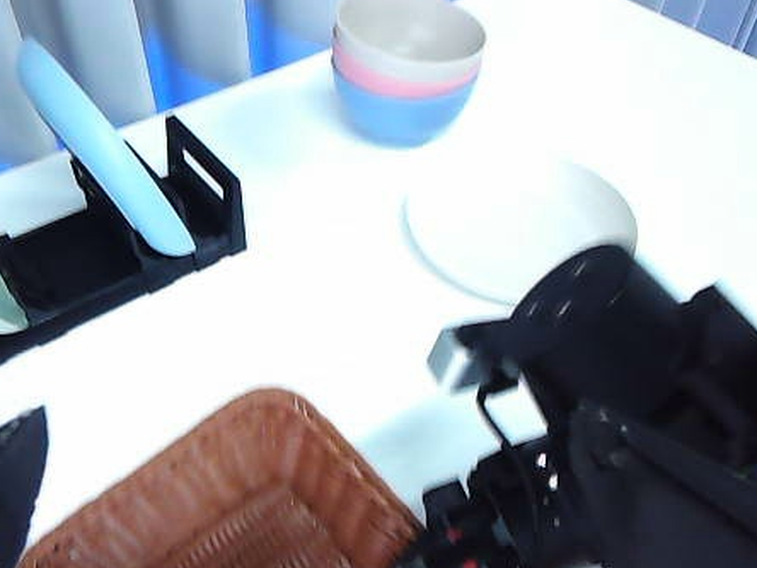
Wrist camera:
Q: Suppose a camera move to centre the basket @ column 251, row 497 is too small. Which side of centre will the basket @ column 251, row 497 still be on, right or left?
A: left
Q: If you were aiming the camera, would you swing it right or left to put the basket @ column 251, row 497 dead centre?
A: left
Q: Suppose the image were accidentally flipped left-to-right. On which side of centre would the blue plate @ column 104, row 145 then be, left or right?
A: right
